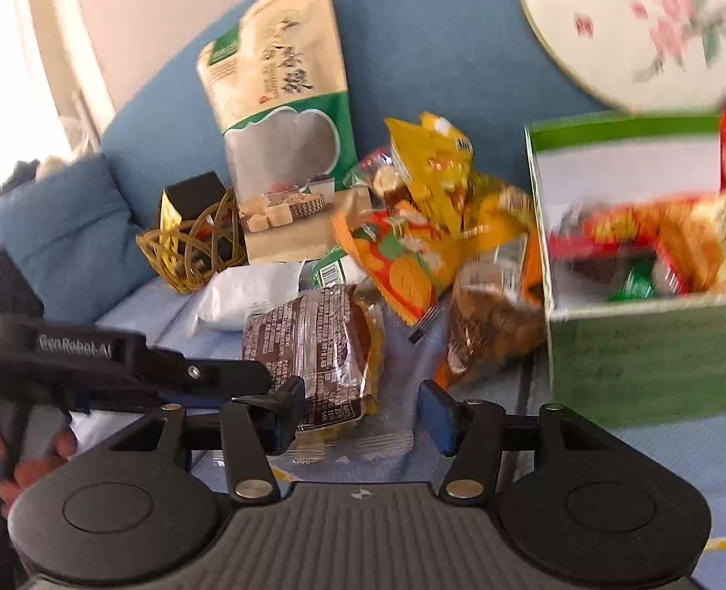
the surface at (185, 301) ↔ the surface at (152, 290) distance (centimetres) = 15
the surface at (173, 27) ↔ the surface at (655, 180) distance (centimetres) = 71
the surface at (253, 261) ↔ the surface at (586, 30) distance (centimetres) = 38
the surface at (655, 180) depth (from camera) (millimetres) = 203
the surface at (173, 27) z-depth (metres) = 0.43
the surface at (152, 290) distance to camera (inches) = 18
